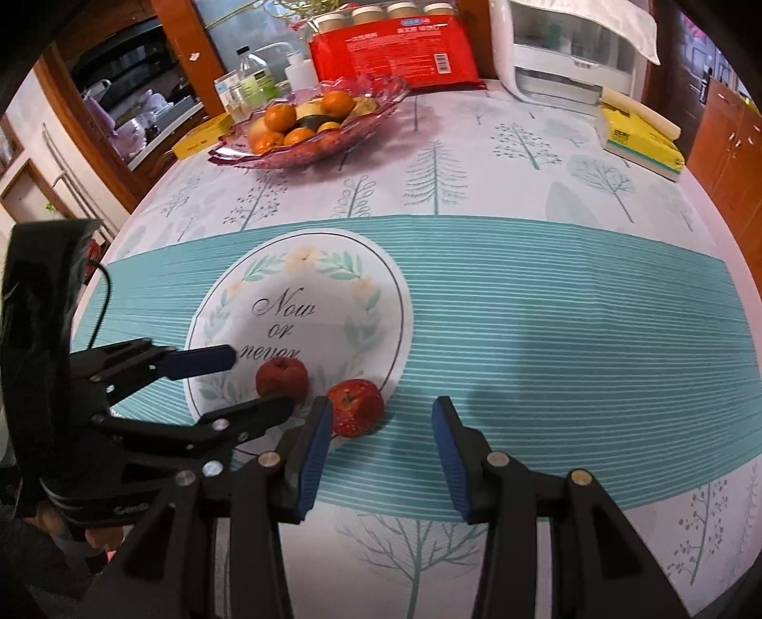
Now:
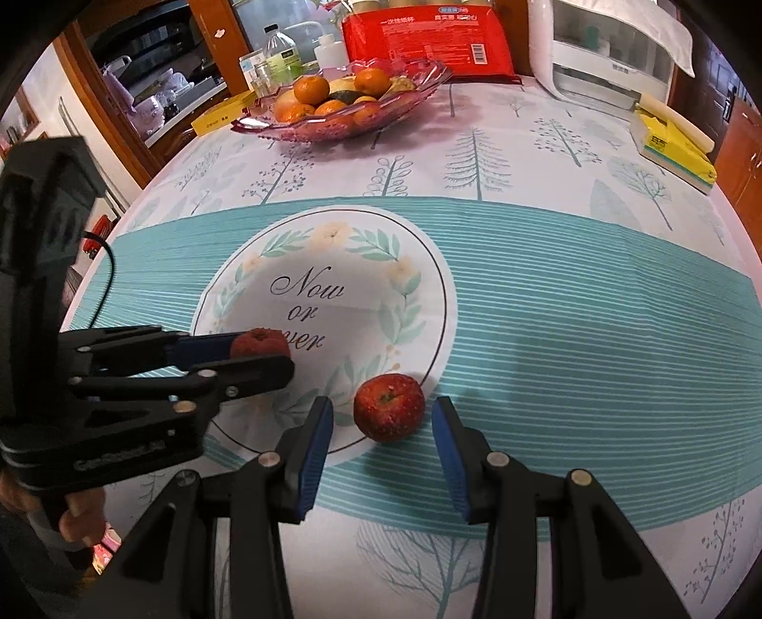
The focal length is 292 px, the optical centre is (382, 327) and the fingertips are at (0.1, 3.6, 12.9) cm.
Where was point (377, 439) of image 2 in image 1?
[345, 435]
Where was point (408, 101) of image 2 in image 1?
[369, 123]
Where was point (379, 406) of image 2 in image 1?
[342, 407]
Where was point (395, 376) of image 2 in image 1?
[355, 381]
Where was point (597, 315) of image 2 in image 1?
[550, 314]
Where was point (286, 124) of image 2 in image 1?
[258, 155]
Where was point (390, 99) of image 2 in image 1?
[351, 124]
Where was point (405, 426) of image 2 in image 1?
[365, 423]
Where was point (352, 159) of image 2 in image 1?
[321, 182]
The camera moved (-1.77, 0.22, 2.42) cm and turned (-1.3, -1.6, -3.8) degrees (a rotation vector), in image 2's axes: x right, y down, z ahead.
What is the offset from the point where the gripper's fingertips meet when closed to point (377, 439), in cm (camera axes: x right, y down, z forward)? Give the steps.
In image 1: (345, 435)
Lens distortion: too large to triangulate
Depth by eye ≈ 13.0 cm
Right of the camera ≈ -0.2 cm
Down from the camera ≈ 5.3 cm
Offset = (right, down, depth) - fingertips = (-0.2, 5.3, 13.0) - (0.1, 3.6, 12.9) = (-0.3, 1.7, 0.1) cm
Between the fingers? maybe
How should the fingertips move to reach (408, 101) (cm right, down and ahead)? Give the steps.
In image 1: (369, 123)
Lens distortion: too large to triangulate
Depth by eye ≈ 21.6 cm
Right of the camera ≈ 2.6 cm
Down from the camera ≈ -21.6 cm
Offset = (right, down, depth) - fingertips = (2.6, -21.6, 21.6) - (0.1, 3.6, 12.9) = (2.5, -25.2, 8.7) cm
Between the fingers? no
